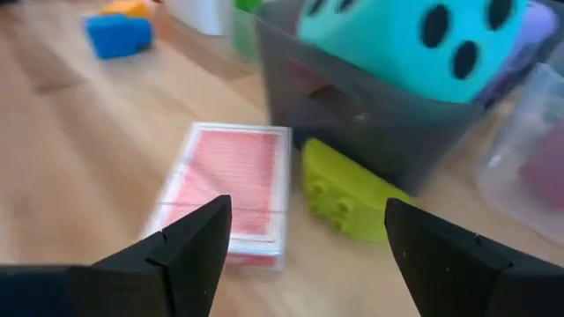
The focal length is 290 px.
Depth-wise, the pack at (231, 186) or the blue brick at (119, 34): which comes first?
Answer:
the pack
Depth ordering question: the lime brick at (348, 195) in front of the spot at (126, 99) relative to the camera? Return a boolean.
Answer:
true
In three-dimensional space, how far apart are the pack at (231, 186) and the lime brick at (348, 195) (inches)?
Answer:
2.5 inches
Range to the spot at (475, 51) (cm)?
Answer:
12.8 centimetres
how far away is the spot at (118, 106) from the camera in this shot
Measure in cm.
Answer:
23.7 centimetres
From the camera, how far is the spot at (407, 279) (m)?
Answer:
0.091 metres
